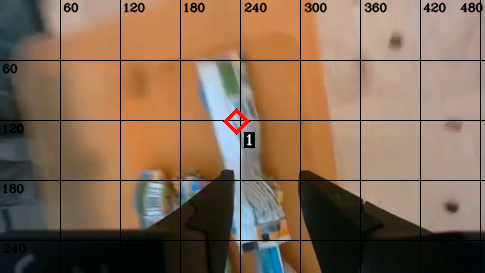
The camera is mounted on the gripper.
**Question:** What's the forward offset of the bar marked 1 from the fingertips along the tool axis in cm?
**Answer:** 5.6 cm.

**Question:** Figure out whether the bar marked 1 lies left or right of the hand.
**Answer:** For the bar marked 1, it's left.

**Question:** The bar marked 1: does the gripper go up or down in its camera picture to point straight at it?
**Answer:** Go up to aim at the bar marked 1.

